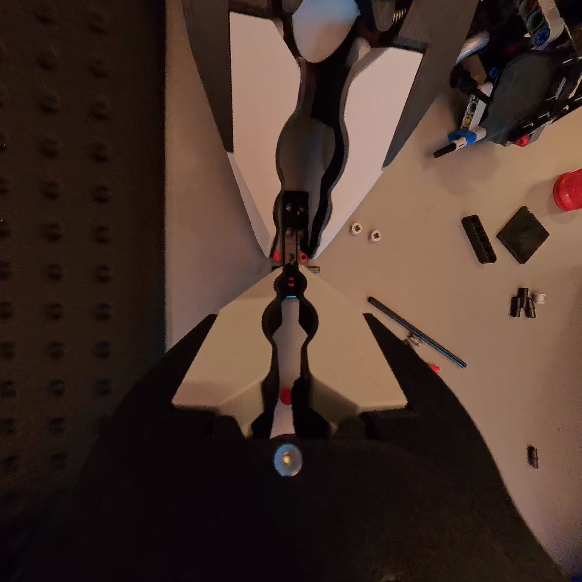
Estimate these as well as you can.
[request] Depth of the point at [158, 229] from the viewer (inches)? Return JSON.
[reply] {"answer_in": 6.0}
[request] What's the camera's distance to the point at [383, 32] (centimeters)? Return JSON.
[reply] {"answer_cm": 8.9}
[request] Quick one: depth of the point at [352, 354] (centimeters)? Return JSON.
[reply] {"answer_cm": 7.8}
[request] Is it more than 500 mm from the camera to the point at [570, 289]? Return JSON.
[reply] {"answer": false}
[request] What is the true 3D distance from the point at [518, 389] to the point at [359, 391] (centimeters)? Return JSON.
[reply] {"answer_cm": 22.3}
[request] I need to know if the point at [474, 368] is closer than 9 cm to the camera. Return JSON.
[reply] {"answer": false}
